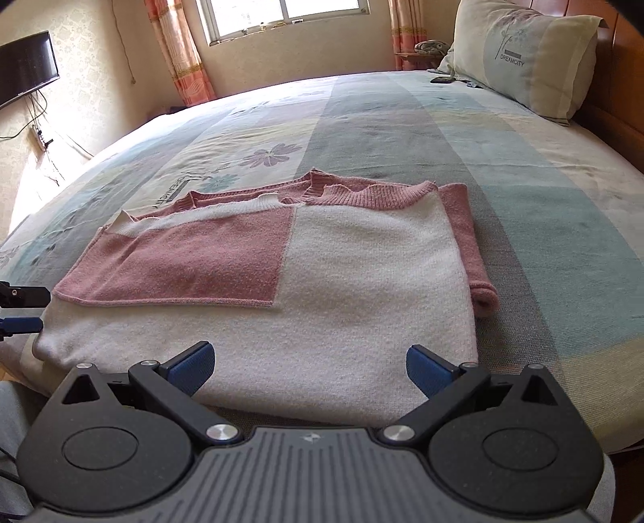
i need the depth for the pastel patchwork bedspread at (523, 193)
28.5 cm
Find the real distance, not the image one, between the folded pink-and-white knitted sweater at (281, 278) and the pastel patchwork bedspread at (523, 193).
29.4 cm
need distance the surface at (92, 145) to the surface at (310, 48)
180.5 cm
